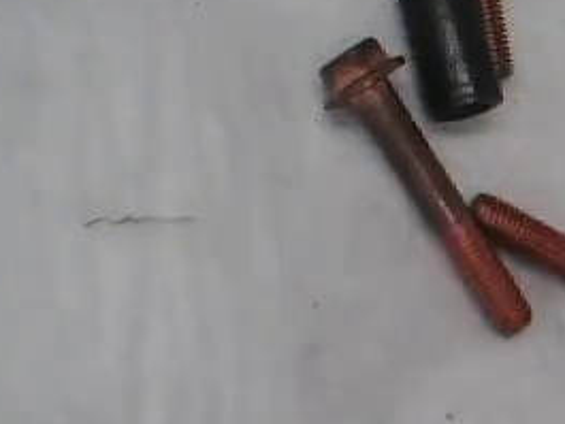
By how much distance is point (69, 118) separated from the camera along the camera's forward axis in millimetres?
215

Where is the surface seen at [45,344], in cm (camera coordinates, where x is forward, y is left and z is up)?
(20.4, 4.3, -2.5)

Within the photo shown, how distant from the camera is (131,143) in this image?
218mm

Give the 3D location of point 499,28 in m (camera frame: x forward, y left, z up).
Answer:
(0.245, -0.051, 0.043)

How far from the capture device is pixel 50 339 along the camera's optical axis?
0.672 ft

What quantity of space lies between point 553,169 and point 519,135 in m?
0.012

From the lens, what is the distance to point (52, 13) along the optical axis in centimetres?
21.9

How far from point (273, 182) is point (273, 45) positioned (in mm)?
31

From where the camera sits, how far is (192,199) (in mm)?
219

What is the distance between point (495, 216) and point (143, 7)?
8.7 centimetres

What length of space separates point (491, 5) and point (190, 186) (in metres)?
0.084

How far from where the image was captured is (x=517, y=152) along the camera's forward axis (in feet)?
0.810

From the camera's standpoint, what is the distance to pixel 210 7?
0.230 meters

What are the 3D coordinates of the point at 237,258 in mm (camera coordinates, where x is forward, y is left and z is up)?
(219, 9, -10)

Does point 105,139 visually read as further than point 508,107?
No

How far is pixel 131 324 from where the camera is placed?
210 mm

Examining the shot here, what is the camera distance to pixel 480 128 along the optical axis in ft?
0.803

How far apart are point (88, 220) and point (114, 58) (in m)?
0.034

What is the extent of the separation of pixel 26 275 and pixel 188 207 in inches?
1.32
